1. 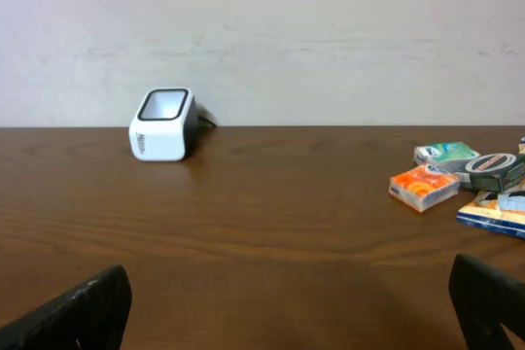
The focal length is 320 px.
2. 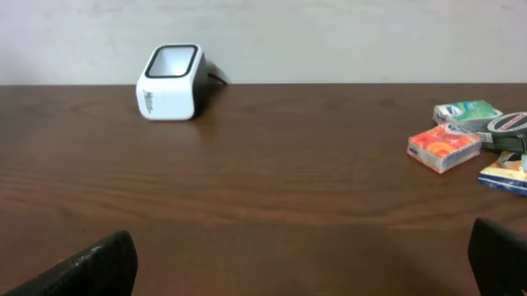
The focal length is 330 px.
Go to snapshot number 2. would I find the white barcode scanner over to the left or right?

left

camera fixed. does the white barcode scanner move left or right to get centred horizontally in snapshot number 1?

right

